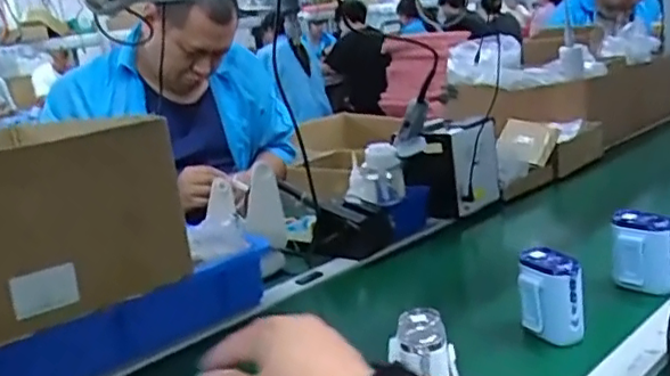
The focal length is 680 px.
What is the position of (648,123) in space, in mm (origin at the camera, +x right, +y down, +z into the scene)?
(842, -173, 1834)

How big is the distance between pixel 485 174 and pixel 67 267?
2.373ft

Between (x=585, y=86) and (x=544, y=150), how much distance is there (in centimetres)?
36.7

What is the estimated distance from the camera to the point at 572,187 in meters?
1.320

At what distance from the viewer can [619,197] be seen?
1364 millimetres

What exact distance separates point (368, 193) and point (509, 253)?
0.274 metres

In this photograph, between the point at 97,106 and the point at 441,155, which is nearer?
the point at 441,155

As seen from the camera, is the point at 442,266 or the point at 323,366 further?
the point at 442,266

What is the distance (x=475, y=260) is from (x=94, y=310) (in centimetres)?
62.5

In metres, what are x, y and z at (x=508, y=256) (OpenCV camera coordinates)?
(0.292, 0.116, 1.148)

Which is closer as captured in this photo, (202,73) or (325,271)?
(325,271)

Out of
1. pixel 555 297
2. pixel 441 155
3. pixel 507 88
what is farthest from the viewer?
pixel 507 88

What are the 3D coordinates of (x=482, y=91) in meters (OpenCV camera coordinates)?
(0.350, -0.228, 1.622)

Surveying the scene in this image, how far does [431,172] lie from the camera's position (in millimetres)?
1094

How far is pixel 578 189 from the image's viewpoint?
1.322 metres

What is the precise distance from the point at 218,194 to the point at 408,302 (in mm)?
350

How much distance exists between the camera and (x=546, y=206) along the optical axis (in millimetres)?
1268

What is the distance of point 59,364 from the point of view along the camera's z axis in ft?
2.269

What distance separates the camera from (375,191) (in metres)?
1.076

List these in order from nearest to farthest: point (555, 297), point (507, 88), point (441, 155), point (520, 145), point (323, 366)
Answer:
point (323, 366)
point (555, 297)
point (441, 155)
point (520, 145)
point (507, 88)

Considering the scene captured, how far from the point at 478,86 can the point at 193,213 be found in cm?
73.0

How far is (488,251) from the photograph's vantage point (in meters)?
1.128

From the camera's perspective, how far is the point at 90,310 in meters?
0.682
